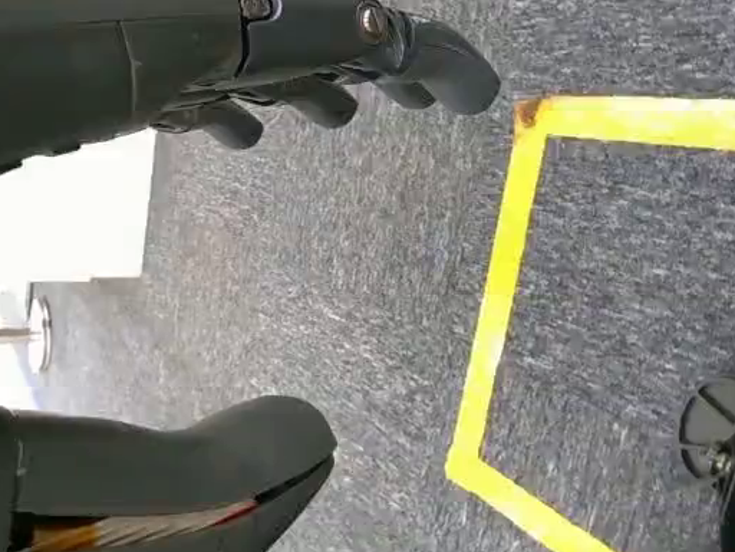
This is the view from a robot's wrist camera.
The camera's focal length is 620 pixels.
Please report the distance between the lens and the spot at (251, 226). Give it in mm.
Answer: roughly 1195 millimeters
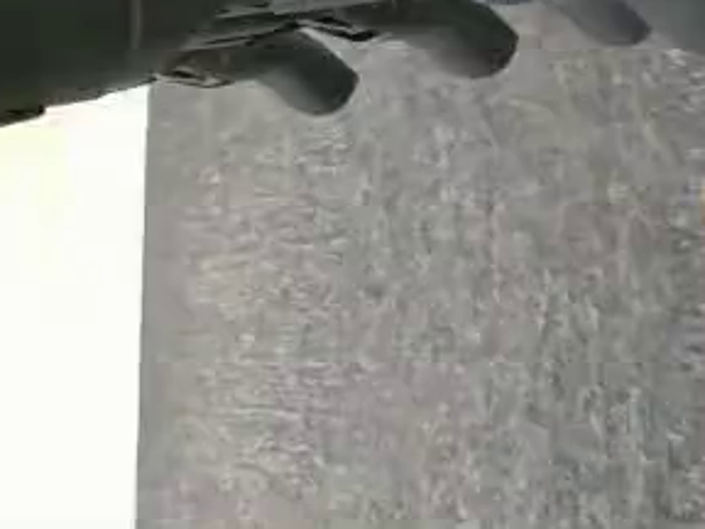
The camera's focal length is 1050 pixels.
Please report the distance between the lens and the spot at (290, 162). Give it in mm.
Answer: roughly 1303 millimeters
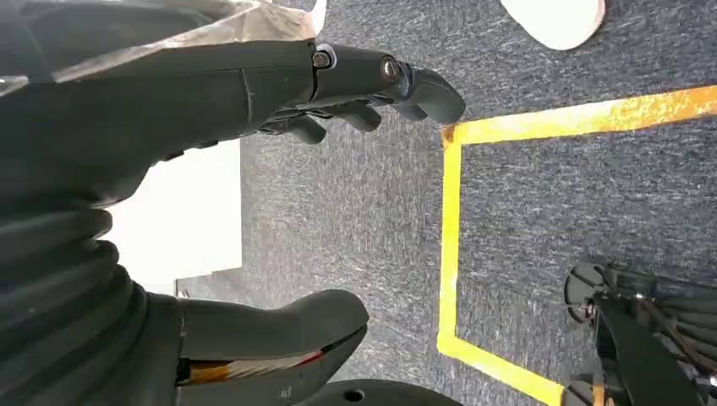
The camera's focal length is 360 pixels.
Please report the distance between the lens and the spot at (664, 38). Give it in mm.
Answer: roughly 451 millimeters
